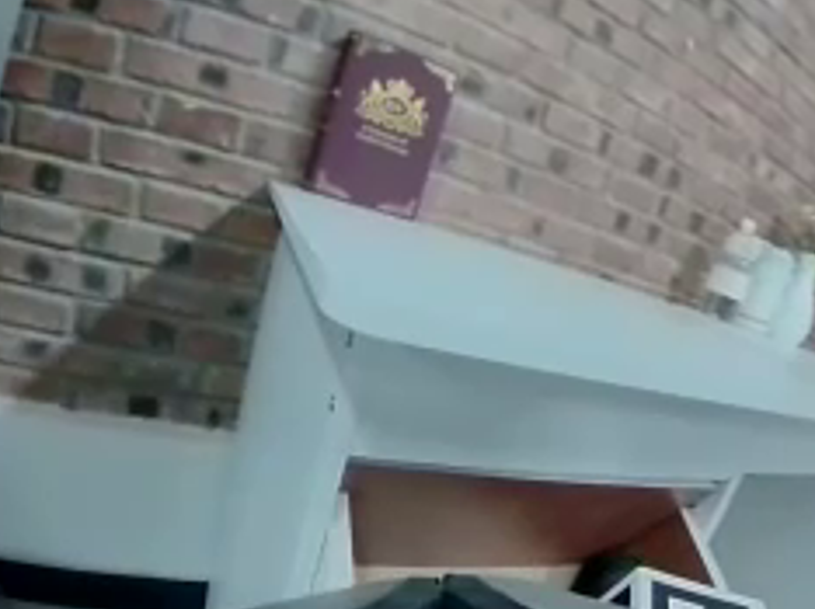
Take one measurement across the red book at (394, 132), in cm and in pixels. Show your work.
True size ~ 15.5 cm
Edges: (325, 111), (435, 145)
Size in the image = sqrt((435 - 325)**2 + (145 - 111)**2) = 115 px
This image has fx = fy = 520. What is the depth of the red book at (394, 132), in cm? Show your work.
Distance = focal length * true size / size in the image = 520 * 15.5 / 115 = 70.1 cm
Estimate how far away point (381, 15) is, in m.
0.678
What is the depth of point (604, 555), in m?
0.396
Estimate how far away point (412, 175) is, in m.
0.714
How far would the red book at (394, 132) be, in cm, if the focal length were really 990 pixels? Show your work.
Distance = focal length * true size / size in the image = 990 * 15.5 / 115 = 133.4 cm
